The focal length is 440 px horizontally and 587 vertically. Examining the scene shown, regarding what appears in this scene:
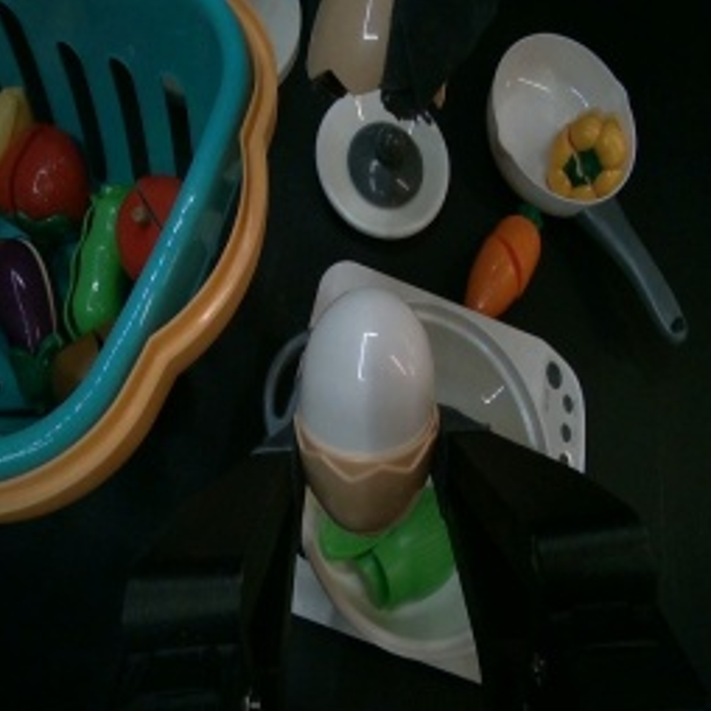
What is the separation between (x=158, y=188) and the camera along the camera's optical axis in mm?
231

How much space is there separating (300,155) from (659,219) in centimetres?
26.8

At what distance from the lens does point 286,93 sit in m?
0.31

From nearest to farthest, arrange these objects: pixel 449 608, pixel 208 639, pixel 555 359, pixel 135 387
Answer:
pixel 208 639 → pixel 135 387 → pixel 449 608 → pixel 555 359

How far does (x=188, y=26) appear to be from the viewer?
0.19 meters

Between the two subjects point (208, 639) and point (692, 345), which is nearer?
point (208, 639)

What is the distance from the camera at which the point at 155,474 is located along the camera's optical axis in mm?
239

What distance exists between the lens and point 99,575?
223 mm

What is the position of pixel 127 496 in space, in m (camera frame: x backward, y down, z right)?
(-0.234, 0.057, -0.122)

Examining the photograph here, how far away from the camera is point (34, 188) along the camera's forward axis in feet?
0.76

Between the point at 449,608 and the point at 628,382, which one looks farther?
the point at 628,382

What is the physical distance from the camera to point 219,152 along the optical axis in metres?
0.16

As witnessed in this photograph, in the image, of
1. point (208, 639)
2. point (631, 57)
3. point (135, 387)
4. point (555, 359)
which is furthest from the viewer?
point (631, 57)

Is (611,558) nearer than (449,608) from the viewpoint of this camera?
Yes

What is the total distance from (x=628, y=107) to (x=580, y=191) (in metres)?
0.07

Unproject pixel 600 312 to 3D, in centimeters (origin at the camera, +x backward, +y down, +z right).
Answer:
(-30.0, -2.2, 16.9)

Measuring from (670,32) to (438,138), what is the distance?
24.4 centimetres

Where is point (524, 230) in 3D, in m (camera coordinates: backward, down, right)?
(-0.283, -0.060, 0.109)

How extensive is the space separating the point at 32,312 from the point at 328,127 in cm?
19.4

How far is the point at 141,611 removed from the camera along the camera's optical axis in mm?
69

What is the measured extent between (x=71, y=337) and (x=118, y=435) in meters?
0.13

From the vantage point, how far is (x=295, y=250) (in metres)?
0.28

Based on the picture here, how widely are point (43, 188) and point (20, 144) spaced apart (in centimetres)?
2.3
